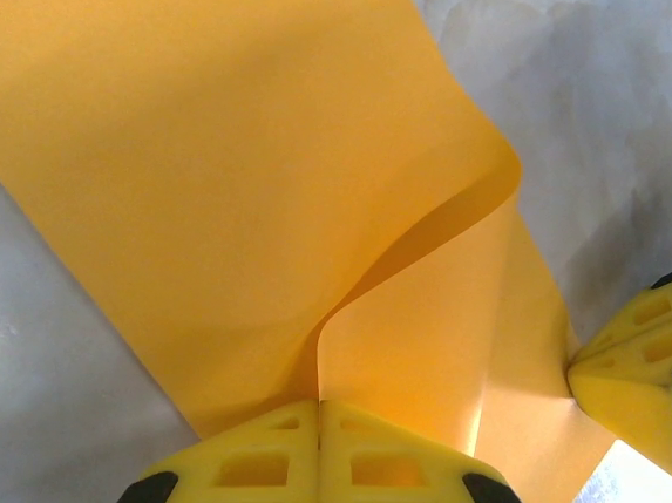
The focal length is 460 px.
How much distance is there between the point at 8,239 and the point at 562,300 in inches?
5.46

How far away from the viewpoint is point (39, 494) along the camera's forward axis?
0.250ft

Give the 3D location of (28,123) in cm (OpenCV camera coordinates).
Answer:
(-5.3, -2.2, 7.6)

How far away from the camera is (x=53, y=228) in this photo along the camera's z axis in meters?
0.078

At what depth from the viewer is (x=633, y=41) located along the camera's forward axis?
157 millimetres

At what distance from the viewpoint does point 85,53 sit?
0.264ft

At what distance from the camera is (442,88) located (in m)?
0.118

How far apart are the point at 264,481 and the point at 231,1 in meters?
0.091

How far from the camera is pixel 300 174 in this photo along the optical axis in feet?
0.326

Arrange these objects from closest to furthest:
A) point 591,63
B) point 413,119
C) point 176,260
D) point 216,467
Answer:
point 216,467, point 176,260, point 413,119, point 591,63

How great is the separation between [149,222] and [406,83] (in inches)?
2.71

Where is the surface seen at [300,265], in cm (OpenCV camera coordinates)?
(-0.8, 0.3, 9.9)

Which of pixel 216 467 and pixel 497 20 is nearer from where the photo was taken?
pixel 216 467

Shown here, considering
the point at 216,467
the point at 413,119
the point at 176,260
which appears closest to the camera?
the point at 216,467

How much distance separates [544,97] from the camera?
136 millimetres

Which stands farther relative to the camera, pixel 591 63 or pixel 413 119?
pixel 591 63

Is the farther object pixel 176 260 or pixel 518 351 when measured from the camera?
pixel 518 351

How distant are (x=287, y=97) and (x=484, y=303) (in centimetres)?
7.1

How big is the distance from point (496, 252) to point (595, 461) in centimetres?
7.8

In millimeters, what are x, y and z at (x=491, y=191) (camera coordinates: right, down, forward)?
(42, -16, 126)

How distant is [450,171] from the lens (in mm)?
119

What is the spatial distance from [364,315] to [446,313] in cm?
2.4

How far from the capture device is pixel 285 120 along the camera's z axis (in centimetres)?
9.8
